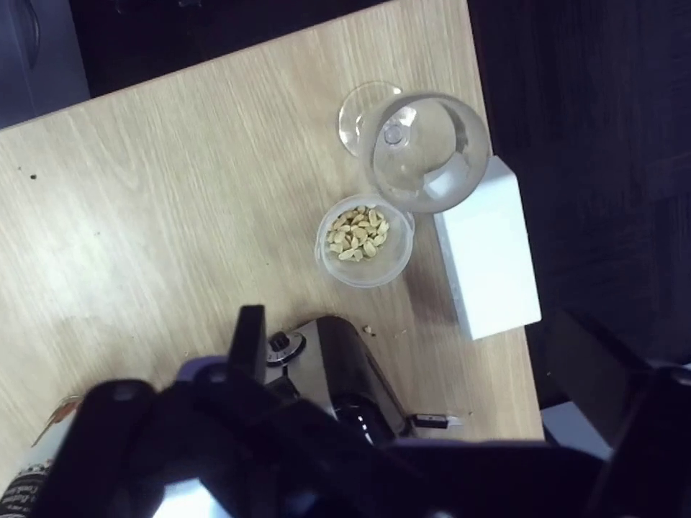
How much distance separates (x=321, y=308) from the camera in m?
0.61

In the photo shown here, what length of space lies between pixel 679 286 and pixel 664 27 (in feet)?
2.33

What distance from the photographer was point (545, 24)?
126.2 cm

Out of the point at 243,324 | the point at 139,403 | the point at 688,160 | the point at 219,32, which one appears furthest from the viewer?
the point at 688,160

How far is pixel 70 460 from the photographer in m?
0.09

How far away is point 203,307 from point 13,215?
218 millimetres

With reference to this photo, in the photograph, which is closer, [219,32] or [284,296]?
[284,296]

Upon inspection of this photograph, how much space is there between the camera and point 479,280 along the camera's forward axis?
56.5 cm

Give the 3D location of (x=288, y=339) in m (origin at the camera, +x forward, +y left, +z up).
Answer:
(0.557, 0.061, -0.086)

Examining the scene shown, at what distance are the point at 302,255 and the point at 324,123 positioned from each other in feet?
0.48

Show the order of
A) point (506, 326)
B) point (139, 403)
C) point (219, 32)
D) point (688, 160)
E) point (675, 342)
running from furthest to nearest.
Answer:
point (675, 342) → point (688, 160) → point (219, 32) → point (506, 326) → point (139, 403)

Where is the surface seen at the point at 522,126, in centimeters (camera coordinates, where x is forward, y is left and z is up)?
(133.8, -43.6, 32.7)

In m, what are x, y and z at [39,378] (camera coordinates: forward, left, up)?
(0.599, 0.358, -0.141)

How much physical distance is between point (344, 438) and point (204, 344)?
551mm

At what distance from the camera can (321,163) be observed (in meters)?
0.55

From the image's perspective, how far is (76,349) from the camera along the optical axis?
59.1cm

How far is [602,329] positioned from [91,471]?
0.13m

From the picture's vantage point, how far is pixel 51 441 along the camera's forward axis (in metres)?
0.54

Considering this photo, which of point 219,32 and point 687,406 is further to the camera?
point 219,32

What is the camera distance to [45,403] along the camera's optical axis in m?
0.61

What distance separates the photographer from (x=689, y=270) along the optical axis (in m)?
1.56

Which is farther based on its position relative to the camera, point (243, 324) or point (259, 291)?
point (259, 291)
